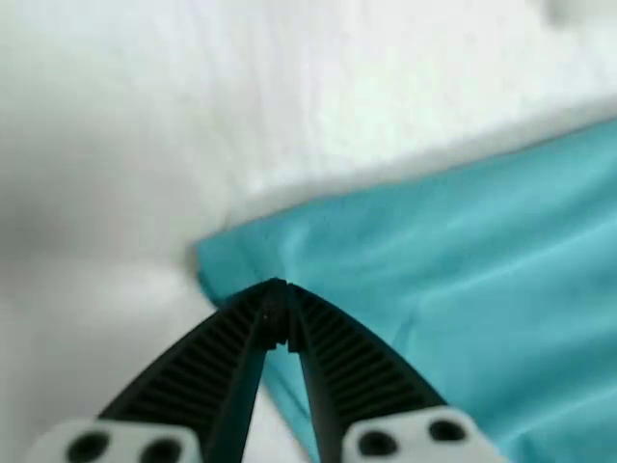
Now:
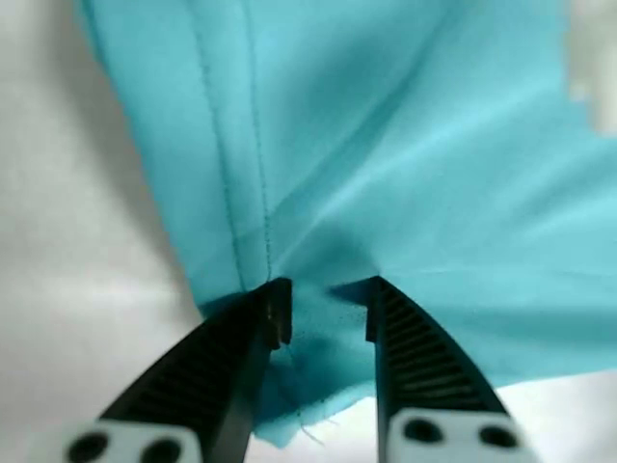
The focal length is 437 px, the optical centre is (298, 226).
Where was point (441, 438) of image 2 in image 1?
on the gripper
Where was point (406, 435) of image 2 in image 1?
on the gripper
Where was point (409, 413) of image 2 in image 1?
on the gripper
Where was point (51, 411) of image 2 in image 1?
out of view
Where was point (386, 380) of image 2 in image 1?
on the gripper
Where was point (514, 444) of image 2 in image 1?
on the gripper
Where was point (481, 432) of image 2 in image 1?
on the gripper
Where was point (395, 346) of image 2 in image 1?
on the gripper
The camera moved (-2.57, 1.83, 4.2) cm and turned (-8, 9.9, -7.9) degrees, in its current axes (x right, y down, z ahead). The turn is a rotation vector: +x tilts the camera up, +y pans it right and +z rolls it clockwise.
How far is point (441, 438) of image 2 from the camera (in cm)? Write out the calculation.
In image 1: it moves with the camera, so can't triangulate
Depth by eye ≈ 7.3 cm
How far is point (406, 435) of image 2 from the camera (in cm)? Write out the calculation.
In image 1: it moves with the camera, so can't triangulate
Depth by eye ≈ 7.4 cm
